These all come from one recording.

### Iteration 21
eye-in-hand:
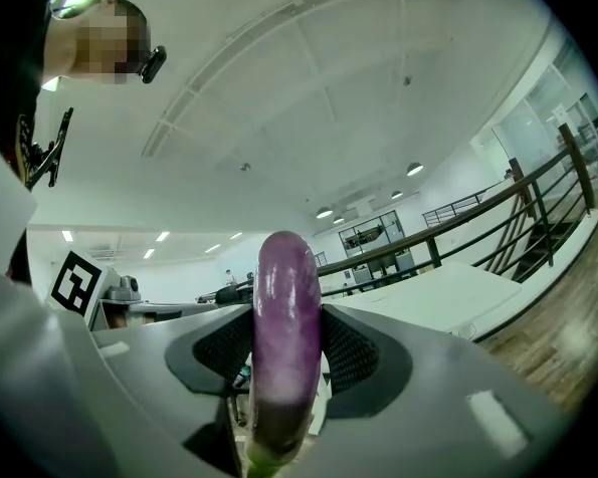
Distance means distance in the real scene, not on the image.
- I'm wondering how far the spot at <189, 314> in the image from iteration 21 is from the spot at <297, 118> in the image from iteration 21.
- 3.41m

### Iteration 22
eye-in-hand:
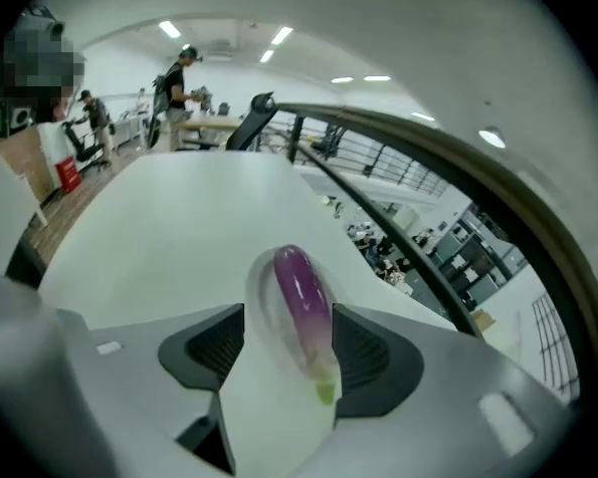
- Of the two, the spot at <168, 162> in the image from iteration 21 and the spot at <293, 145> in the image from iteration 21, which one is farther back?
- the spot at <293, 145> in the image from iteration 21
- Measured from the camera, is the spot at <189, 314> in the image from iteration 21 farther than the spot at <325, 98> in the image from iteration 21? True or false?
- false
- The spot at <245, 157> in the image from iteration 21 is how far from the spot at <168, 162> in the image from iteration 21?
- 1.57m
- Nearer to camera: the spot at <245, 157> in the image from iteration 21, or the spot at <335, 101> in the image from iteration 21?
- the spot at <335, 101> in the image from iteration 21
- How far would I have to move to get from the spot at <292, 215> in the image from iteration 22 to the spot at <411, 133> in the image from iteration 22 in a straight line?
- 0.32m
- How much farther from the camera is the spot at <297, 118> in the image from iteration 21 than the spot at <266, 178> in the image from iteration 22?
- 2.07m
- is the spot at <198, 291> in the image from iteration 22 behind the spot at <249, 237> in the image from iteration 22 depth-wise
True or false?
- false
